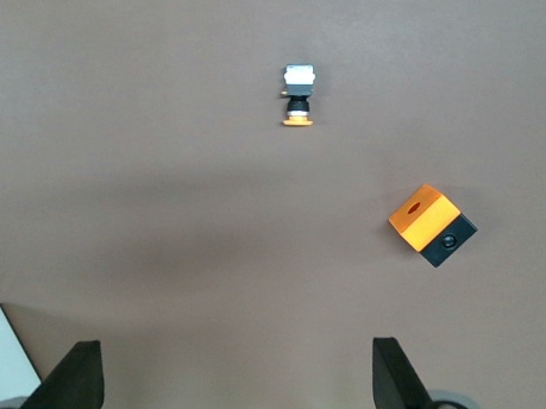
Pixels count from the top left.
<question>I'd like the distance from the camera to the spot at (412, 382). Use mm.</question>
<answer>approx. 123 mm</answer>
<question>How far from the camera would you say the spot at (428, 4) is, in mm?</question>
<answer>approx. 573 mm</answer>
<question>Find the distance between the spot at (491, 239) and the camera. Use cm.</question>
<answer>approx. 64.6 cm</answer>
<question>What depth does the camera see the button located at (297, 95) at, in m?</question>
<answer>approx. 0.586 m</answer>
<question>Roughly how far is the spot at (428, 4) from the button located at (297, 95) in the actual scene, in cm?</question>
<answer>approx. 20.3 cm</answer>
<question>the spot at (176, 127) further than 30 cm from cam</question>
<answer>yep</answer>
